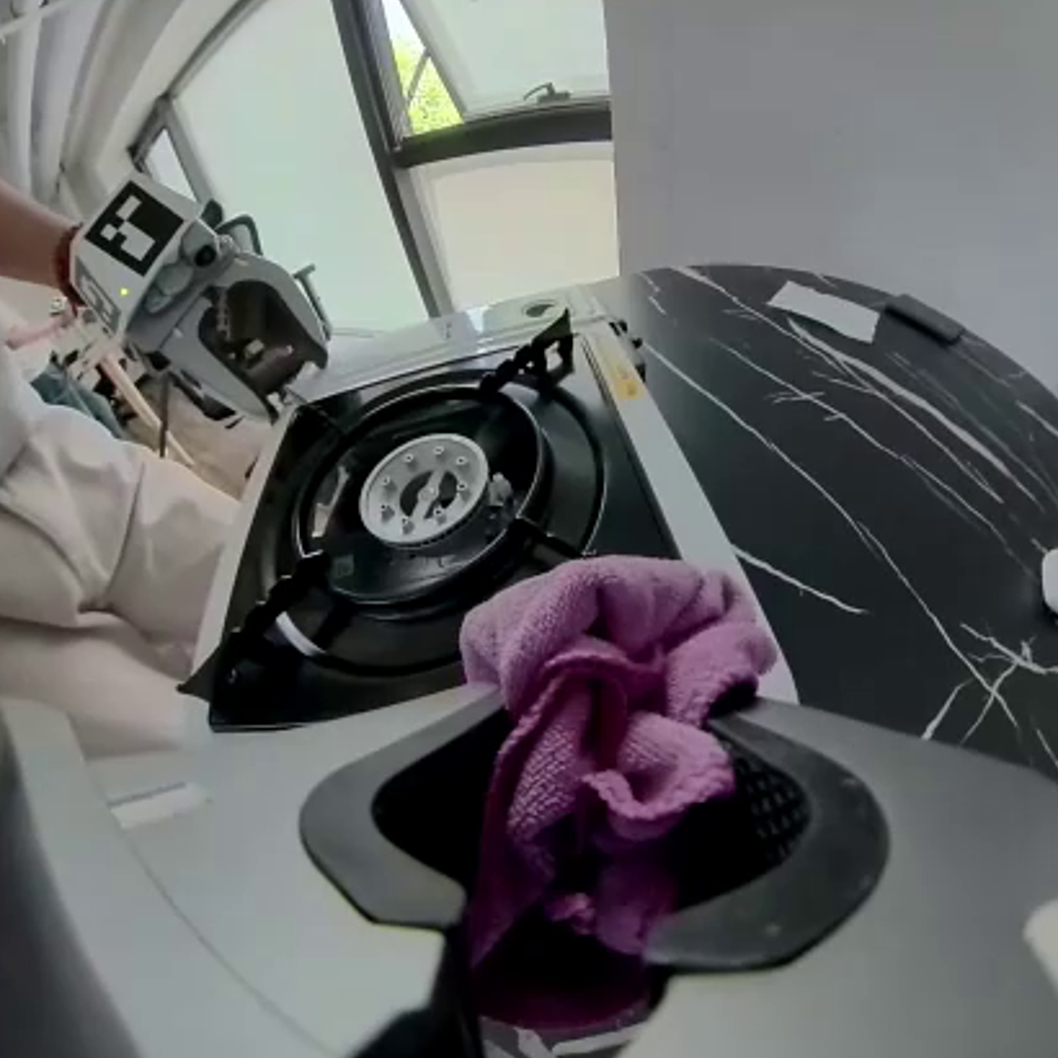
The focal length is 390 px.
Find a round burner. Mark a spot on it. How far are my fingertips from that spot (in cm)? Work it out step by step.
Where the fingertips would meet: pixel (565, 681), depth ~ 10.7 cm
Round burner: pixel (424, 486), depth ~ 19.3 cm
Forward = object depth - fingertip depth = 19.3 - 10.7 = 8.6 cm
Right of the fingertips ~ -7.9 cm
Down from the fingertips ~ -5.9 cm
Total distance = sqrt(forward**2 + right**2 + down**2) = sqrt(8.6**2 + (-7.9)**2 + (-5.9)**2) = 13.1 cm
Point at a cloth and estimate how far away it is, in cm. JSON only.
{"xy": [599, 672], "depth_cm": 8.4}
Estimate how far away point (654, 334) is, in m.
0.40
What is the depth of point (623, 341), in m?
0.25
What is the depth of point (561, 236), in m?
1.10
